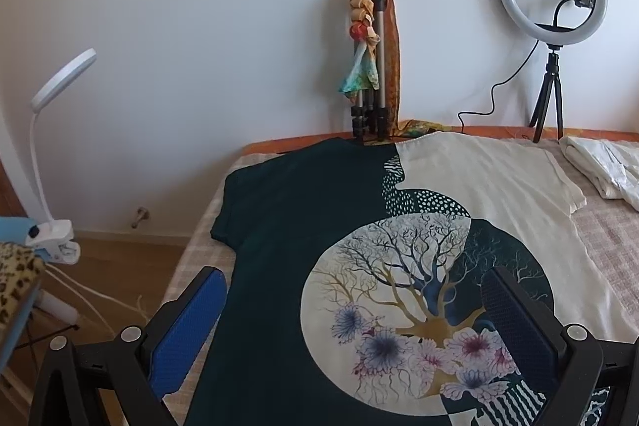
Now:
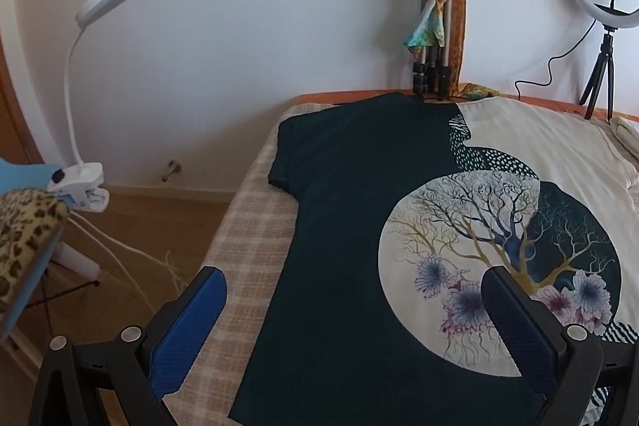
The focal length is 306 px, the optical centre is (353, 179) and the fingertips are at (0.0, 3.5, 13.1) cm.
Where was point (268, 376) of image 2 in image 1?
[208, 408]
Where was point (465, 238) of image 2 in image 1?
[384, 285]
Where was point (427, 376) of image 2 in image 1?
[340, 413]
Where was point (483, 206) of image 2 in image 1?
[406, 251]
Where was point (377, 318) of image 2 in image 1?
[297, 362]
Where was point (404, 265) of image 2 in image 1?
[323, 313]
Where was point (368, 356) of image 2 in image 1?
[288, 394]
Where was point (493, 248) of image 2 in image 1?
[411, 294]
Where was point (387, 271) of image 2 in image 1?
[307, 319]
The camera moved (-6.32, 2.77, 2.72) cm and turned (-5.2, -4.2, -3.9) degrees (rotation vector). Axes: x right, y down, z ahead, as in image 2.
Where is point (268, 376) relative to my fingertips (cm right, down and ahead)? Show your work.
Match in image 1: (208, 408)
Lens distortion: too large to triangulate
Depth by eye ≈ 19.2 cm
Right of the camera ≈ -6.5 cm
Down from the camera ≈ 15.1 cm
Offset = (right, down, depth) - fingertips = (-6.5, 15.1, 19.2) - (0.0, 3.5, 13.1) = (-6.5, 11.6, 6.1) cm
If I closed now, would that point be between the fingertips? no
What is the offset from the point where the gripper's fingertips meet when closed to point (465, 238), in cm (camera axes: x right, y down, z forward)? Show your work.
Match in image 1: (384, 285)
Lens distortion: too large to triangulate
Depth by eye ≈ 28.5 cm
Right of the camera ≈ 11.1 cm
Down from the camera ≈ 5.8 cm
Offset = (right, down, depth) - fingertips = (11.1, 5.8, 28.5) - (0.0, 3.5, 13.1) = (11.1, 2.3, 15.4) cm
If I closed now, would that point be between the fingertips? no
